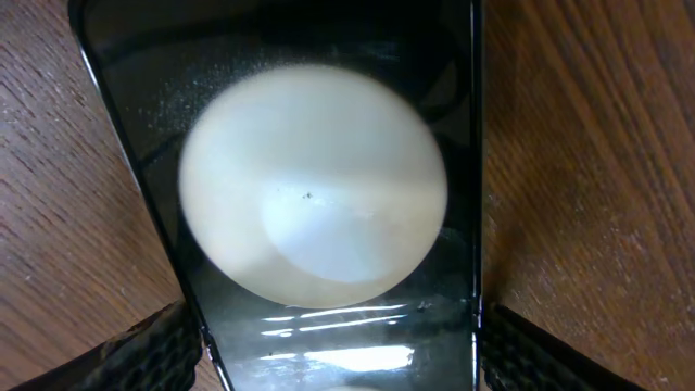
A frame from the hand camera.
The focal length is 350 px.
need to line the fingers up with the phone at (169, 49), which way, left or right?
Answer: left
